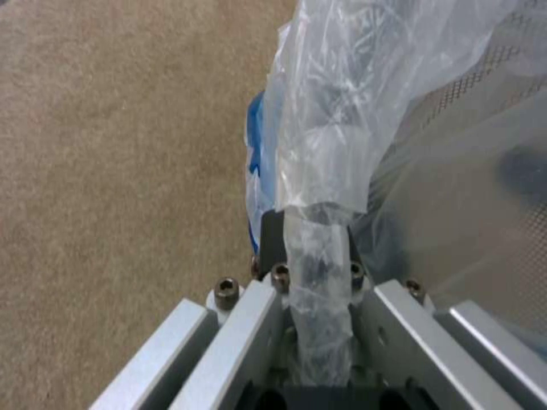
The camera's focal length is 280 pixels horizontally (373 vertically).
camera-to-point at column 172, row 171 distance (inches)	13.1
the point at column 105, row 212 z distance from camera (inches)	11.9
more distant of the point at column 278, row 310 / the point at column 451, row 274	point at column 451, row 274
